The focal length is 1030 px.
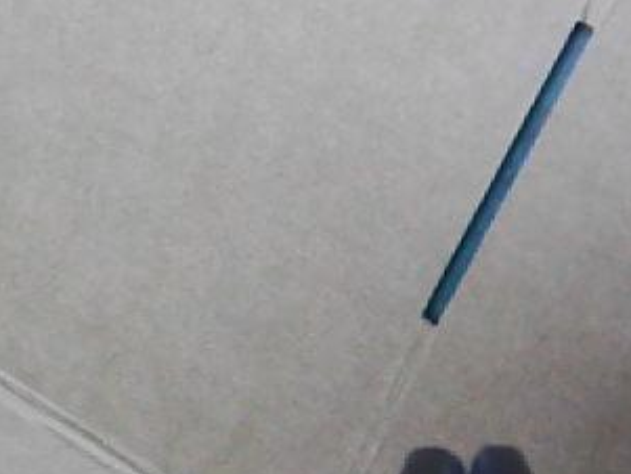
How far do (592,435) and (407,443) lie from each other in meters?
0.035

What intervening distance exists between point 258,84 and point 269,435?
0.068 metres

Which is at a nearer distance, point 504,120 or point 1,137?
point 504,120

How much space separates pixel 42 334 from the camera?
8.71 inches

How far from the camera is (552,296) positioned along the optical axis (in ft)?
0.602

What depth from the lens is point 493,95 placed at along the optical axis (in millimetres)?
184

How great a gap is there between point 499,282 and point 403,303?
0.019 meters

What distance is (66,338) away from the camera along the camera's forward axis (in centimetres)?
22.0

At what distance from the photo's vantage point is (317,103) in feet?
0.642

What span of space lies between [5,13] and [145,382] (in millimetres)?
78

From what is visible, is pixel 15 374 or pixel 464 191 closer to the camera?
pixel 464 191

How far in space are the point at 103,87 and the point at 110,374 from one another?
0.188 ft

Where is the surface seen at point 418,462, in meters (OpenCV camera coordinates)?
(0.011, 0.025, 0.112)

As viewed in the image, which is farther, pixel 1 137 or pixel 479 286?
pixel 1 137

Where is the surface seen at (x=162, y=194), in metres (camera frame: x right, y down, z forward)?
(-0.030, -0.008, 0.209)

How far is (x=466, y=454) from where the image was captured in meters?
0.192

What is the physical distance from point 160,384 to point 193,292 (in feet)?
0.067

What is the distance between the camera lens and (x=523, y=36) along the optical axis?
0.181m

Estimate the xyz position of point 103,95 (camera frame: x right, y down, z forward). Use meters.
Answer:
(-0.041, -0.028, 0.211)

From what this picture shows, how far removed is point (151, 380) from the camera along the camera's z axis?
0.700 ft

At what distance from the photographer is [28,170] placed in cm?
21.9
